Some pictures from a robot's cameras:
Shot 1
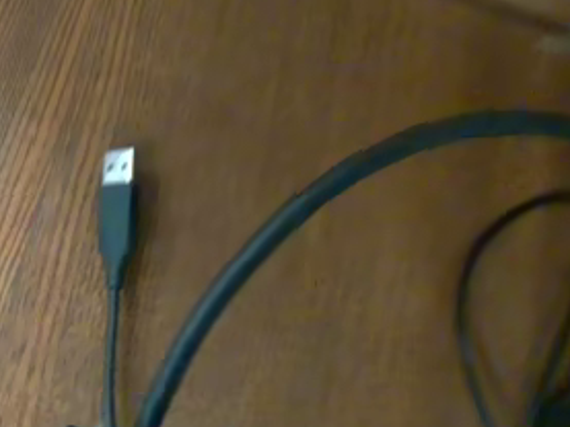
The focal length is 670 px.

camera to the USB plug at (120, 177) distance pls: Around 23.1 cm.
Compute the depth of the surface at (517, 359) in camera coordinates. Close to 28.2 cm.
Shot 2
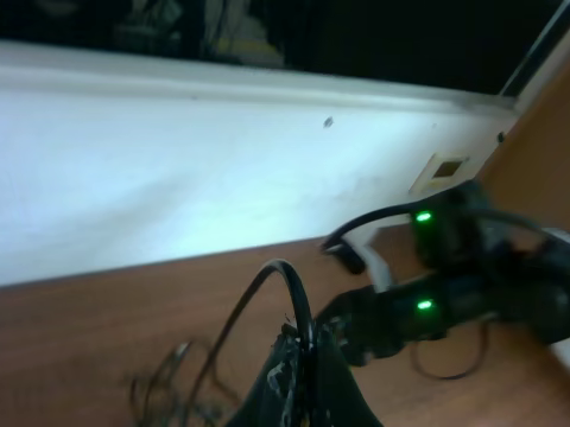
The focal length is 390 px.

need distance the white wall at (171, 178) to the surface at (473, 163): roughly 76.4 cm
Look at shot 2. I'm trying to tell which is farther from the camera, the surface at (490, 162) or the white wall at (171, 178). I think the surface at (490, 162).
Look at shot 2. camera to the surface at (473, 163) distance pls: 98.0 cm or so.
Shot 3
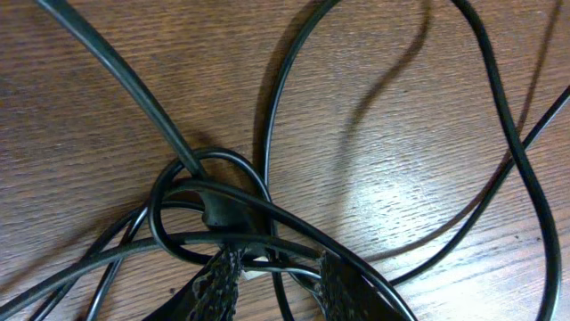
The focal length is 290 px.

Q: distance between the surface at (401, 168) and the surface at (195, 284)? ~9.7 cm
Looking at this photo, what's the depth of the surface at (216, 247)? It's 11.0 cm away.
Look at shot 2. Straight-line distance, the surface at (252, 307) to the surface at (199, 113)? I'd say 38.3 cm.
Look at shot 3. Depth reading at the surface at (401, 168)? Its depth is about 12.7 cm.
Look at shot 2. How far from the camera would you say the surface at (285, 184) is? Roughly 75.5 cm.
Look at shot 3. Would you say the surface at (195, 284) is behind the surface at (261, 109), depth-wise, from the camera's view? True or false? false
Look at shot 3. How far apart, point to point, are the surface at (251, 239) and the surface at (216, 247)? 2.0 cm or so.
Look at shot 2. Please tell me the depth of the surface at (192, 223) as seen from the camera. Around 72.9 cm.
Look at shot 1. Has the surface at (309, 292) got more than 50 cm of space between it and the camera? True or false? false
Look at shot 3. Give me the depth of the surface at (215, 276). Estimated at 7.1 cm.
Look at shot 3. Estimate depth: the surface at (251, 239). Roughly 9.8 cm.
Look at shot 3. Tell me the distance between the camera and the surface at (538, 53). Depth: 13.3 cm.
